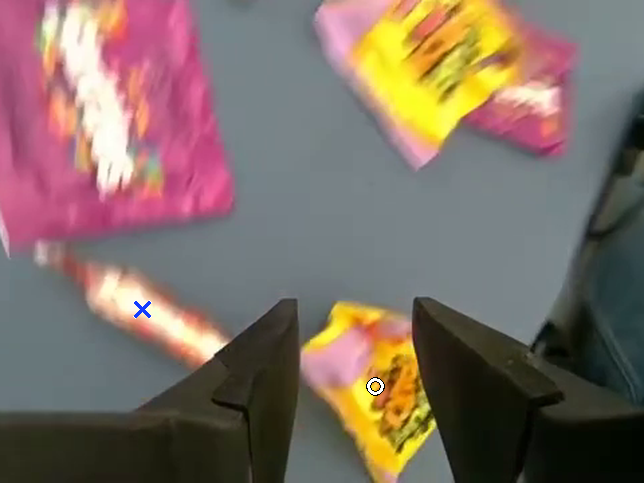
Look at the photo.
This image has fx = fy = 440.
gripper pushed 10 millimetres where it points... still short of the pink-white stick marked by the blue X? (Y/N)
Y.
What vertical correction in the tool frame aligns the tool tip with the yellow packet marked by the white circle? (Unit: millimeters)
Looks like 46 millimetres down.
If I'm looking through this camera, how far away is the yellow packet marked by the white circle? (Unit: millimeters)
It's 157 millimetres away.
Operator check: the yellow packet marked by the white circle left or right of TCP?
My answer: right.
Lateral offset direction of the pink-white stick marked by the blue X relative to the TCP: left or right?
Left, judging by the image.
